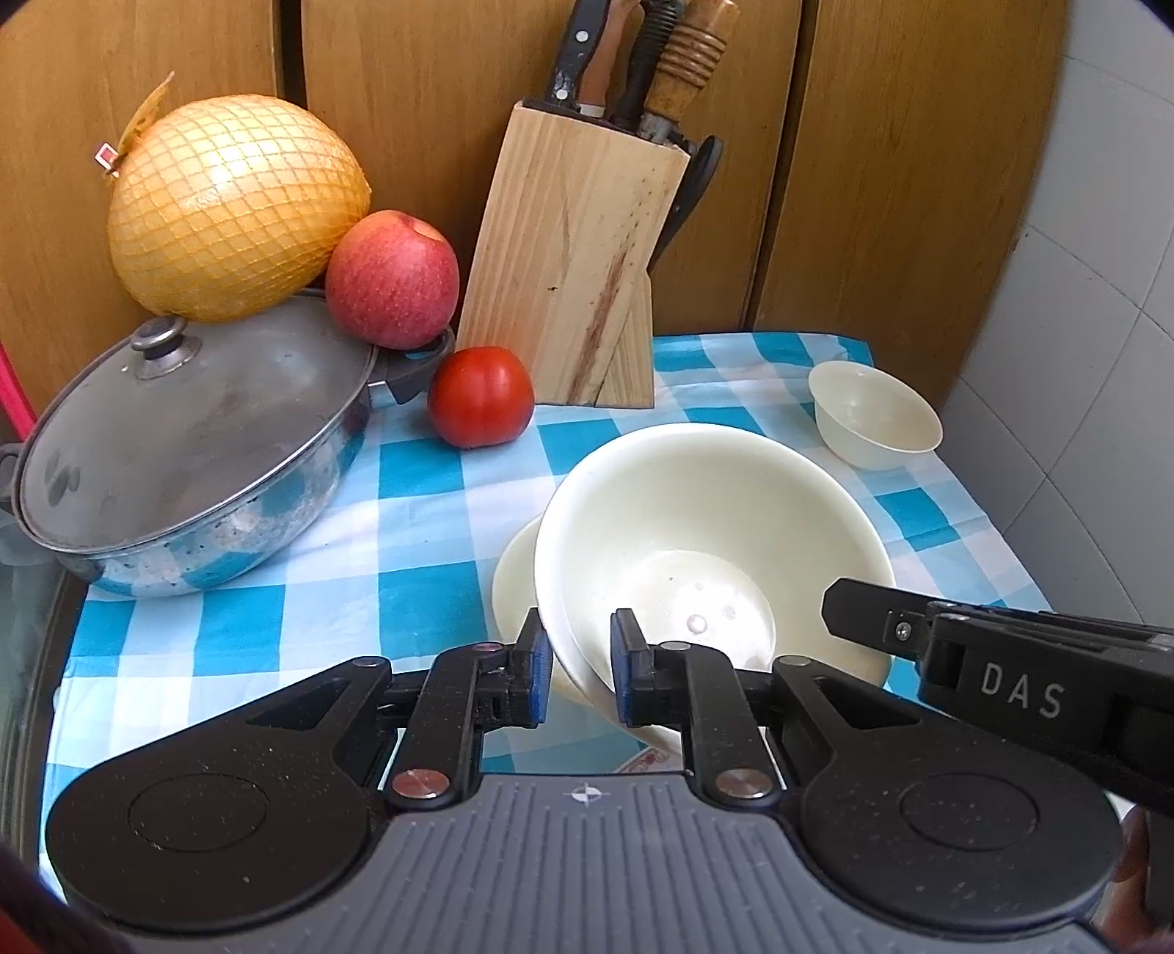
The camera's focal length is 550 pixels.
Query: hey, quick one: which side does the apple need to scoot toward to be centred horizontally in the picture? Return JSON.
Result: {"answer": "right"}
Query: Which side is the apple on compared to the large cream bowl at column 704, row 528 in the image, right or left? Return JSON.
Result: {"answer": "left"}
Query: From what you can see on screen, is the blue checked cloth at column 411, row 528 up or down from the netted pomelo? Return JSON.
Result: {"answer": "down"}
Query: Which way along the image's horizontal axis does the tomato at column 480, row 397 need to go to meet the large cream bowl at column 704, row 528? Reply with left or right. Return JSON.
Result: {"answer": "right"}
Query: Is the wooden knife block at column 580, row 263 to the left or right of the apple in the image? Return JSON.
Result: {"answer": "right"}
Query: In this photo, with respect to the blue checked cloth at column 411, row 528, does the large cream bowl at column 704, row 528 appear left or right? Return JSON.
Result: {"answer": "right"}
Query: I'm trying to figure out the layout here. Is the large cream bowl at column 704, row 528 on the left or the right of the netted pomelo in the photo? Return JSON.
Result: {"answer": "right"}
